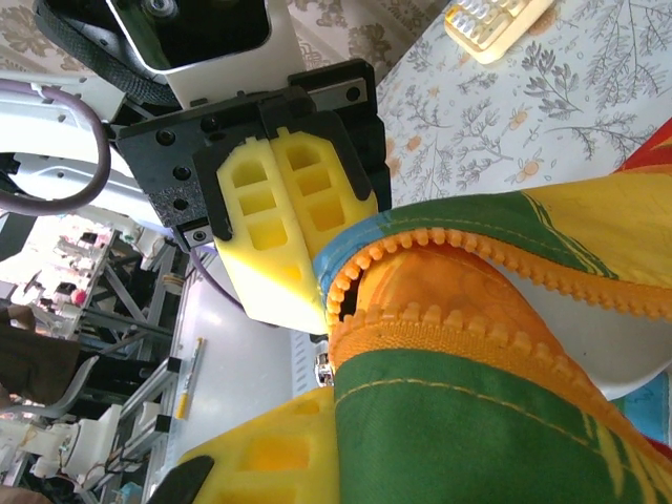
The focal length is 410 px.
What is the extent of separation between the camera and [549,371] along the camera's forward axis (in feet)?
0.197

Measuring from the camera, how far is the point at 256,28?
0.128 m

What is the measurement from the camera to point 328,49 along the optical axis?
2.065ft

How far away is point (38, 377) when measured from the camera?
7.247 ft

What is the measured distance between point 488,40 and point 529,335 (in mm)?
406

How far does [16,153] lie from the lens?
0.346 metres

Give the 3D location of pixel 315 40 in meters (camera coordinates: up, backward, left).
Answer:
(0.320, -0.618, 0.036)

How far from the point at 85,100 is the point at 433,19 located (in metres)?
0.519

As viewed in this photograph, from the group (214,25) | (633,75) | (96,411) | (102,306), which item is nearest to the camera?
(214,25)

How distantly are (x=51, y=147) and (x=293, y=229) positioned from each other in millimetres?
272

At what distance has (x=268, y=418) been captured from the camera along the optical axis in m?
0.075

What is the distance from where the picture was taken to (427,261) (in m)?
0.081

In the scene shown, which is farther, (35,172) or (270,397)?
(270,397)

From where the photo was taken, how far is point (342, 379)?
0.222 feet

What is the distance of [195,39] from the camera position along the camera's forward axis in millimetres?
125

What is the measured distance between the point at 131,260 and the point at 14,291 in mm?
910

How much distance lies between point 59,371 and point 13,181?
240.8 cm

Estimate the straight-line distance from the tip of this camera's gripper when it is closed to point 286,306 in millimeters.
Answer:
37

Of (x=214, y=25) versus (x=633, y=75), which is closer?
(x=214, y=25)

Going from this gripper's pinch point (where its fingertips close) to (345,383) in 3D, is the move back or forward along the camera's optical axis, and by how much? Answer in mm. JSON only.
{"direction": "back", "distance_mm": 27}

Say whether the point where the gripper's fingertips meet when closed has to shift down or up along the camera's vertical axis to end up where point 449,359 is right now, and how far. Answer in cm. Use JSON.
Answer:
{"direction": "up", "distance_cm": 2.0}

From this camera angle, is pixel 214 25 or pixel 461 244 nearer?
pixel 461 244

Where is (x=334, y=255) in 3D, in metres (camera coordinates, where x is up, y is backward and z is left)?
(-0.001, -0.101, 0.001)

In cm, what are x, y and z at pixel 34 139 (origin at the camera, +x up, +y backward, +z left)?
(8.2, -29.4, 22.1)

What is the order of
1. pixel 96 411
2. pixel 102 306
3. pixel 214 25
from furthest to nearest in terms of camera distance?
1. pixel 102 306
2. pixel 96 411
3. pixel 214 25

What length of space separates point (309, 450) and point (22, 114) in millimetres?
339

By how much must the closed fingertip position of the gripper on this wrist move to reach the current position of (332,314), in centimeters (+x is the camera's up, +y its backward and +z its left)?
(2.0, -0.9, 0.3)
